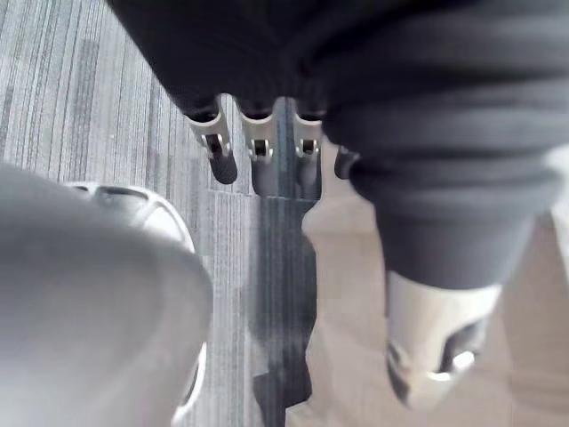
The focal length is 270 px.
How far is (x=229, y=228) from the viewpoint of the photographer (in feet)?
1.914

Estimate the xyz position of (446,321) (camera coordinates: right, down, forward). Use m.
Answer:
(0.035, 0.023, 0.062)

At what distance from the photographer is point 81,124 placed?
0.497 metres

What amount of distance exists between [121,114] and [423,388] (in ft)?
2.109

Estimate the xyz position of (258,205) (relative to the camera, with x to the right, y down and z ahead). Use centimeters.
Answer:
(-7.9, -3.9, 61.9)

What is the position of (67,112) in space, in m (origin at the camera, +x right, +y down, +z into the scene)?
(-0.416, -0.204, 0.491)

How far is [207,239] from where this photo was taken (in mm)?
559

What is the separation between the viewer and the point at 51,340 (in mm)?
116

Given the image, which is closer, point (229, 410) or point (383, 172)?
point (383, 172)

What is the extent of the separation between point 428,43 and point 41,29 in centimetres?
74.9

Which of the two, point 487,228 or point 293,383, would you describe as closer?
point 487,228

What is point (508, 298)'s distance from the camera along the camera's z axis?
0.228 m

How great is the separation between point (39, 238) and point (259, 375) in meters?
0.540

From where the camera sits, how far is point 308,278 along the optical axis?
2.112 feet

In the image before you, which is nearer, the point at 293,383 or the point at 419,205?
the point at 419,205

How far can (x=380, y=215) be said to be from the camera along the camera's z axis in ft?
0.205

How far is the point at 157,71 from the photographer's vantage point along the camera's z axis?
3.12 inches

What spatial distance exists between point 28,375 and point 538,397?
322 mm

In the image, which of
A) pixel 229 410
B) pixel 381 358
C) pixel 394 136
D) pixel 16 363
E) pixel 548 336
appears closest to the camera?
pixel 394 136

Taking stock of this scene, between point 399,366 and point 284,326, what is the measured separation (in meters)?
0.566

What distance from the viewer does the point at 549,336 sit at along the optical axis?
20.4 centimetres

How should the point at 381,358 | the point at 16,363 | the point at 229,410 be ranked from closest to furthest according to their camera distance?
the point at 16,363
the point at 381,358
the point at 229,410
